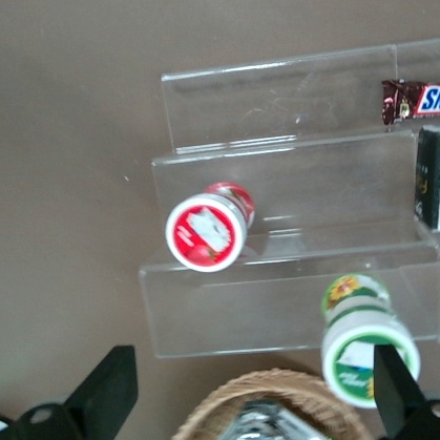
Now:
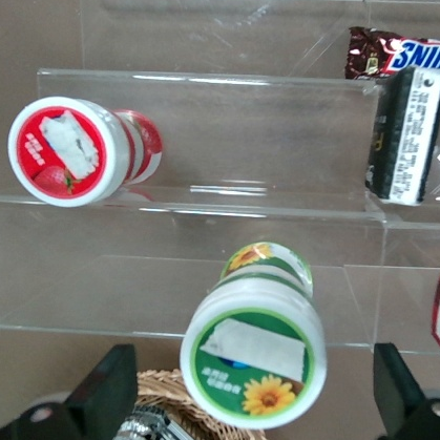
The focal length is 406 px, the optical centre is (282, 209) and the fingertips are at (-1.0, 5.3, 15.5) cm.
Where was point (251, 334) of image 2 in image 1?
[368, 349]
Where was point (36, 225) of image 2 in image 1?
[183, 283]
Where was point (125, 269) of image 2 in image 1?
[250, 305]
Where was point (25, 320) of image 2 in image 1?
[184, 350]
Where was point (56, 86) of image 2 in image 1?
[167, 171]
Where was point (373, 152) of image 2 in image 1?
[419, 192]
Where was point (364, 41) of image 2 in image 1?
[395, 90]
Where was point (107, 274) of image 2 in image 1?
[238, 310]
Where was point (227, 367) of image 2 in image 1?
[355, 371]
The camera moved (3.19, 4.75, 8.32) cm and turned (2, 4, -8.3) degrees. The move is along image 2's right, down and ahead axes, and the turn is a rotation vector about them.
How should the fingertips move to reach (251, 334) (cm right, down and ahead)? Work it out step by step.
Match in image 1: (368, 349)
Lens distortion: small
With the camera's turn undone = (368, 349) rotated by (-2, -4, 8.3) degrees = (318, 372)
Parallax in x = 318 - 251 = 67 px
Pixels from centre = 318 - 282 = 36 px
Depth = (focal length · move right - pixels from centre · move ahead) / parallax = (406 · 3.19 - 36 · 8.32) / 67 = (1295.14 - 299.52) / 67 = 995.62 / 67 = 14.9 cm
Right of the camera = (x - centre x) · depth / focal length = (251 - 282) · 14.9 / 406 = -1.1 cm
Down from the camera = (y - centre y) · depth / focal length = (334 - 209) · 14.9 / 406 = 4.6 cm
Offset = (right, down, depth) - fingertips = (-1.1, 4.6, 14.9) - (-1.0, 5.3, 15.5) = (-0.1, -0.7, -0.6) cm
Between the fingers? yes
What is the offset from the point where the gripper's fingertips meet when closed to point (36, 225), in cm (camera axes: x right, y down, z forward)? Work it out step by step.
Match in image 1: (183, 283)
Lens distortion: small
With the camera's turn undone = (183, 283) rotated by (-2, -4, 8.3) degrees = (141, 282)
Parallax in x = 141 - 36 = 105 px
Pixels from centre = 141 - 282 = -141 px
Depth = (focal length · move right - pixels from centre · move ahead) / parallax = (406 · 3.19 - (-141) · 8.32) / 105 = (1295.14 - (-1173.12)) / 105 = 2468.26 / 105 = 23.5 cm
Right of the camera ≈ -14.4 cm
Down from the camera ≈ 0.9 cm
Offset = (right, down, depth) - fingertips = (-14.4, 0.9, 23.5) - (-1.0, 5.3, 15.5) = (-13.4, -4.4, 8.0) cm
Between the fingers? no
